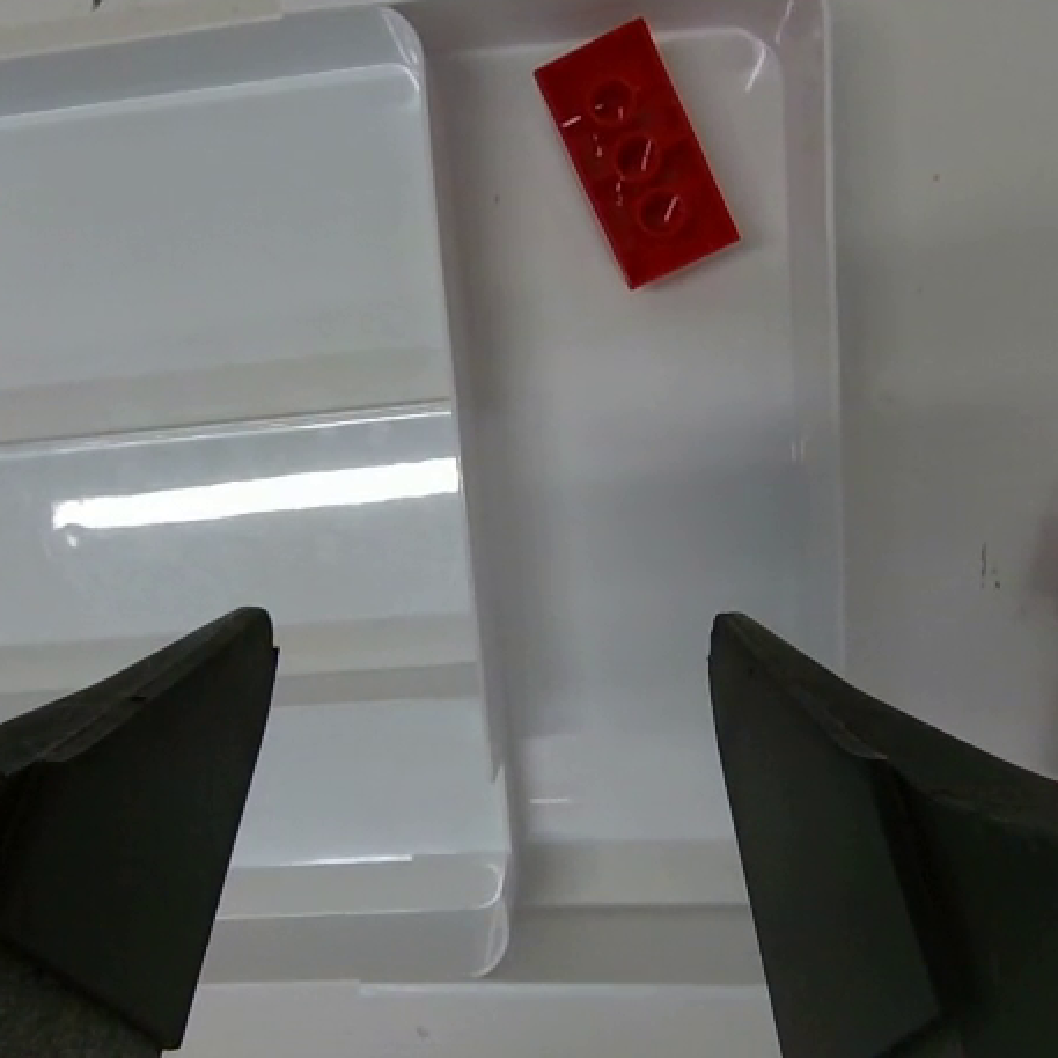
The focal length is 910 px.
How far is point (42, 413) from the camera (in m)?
0.281
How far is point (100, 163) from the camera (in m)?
0.271
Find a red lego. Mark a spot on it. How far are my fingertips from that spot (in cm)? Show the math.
Where the fingertips would meet: pixel (486, 631), depth ~ 14.9 cm
Red lego: pixel (633, 149), depth ~ 24.0 cm
Forward = object depth - fingertip depth = 24.0 - 14.9 = 9.1 cm
Right of the fingertips ~ 3.5 cm
Down from the fingertips ~ -11.6 cm
Total distance = sqrt(forward**2 + right**2 + down**2) = sqrt(9.1**2 + 3.5**2 + (-11.6)**2) = 15.2 cm
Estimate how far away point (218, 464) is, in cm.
27.8
